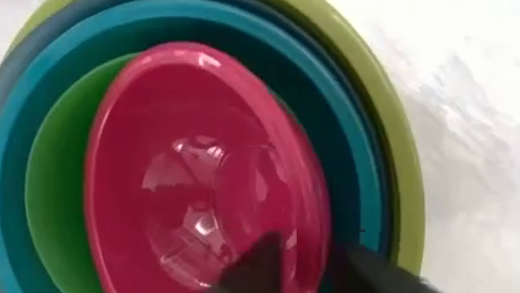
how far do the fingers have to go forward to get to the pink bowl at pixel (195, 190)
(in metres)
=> about 0.031 meters
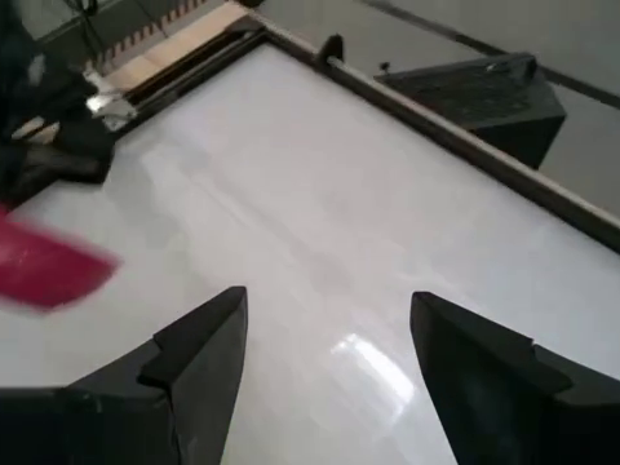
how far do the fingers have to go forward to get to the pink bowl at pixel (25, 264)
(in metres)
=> about 0.119 meters
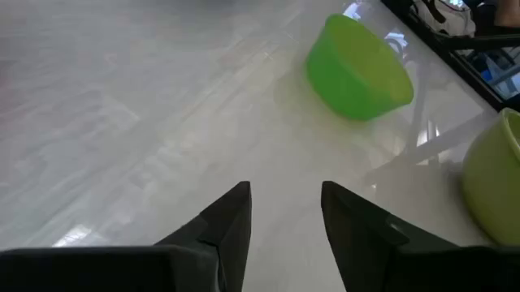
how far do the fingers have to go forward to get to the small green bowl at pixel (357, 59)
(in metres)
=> about 0.253 meters
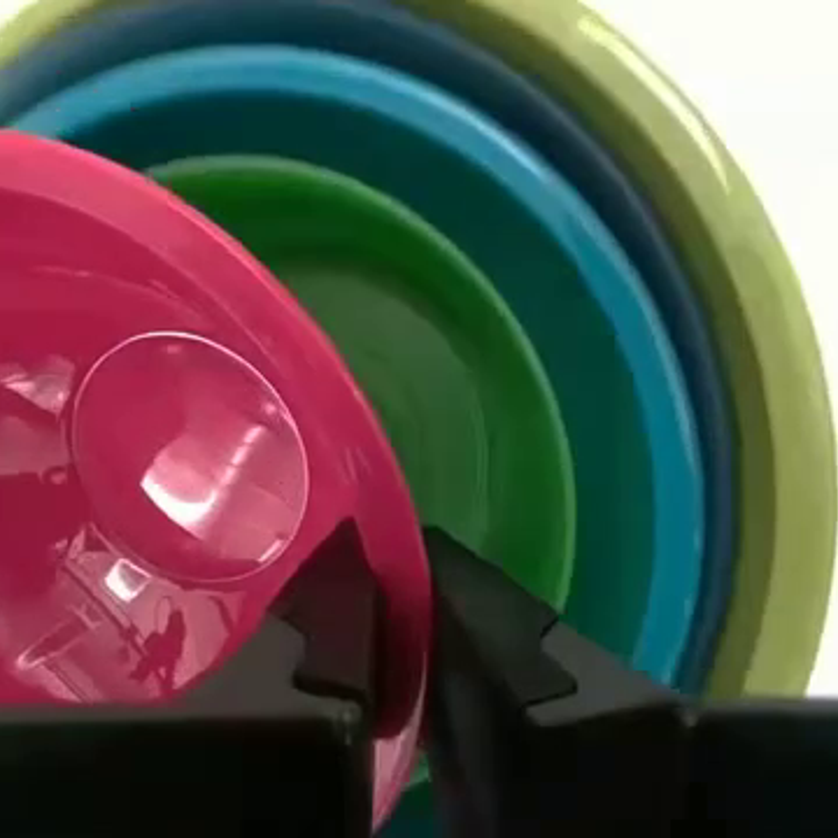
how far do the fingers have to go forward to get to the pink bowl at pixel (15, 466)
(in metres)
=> about 0.040 meters
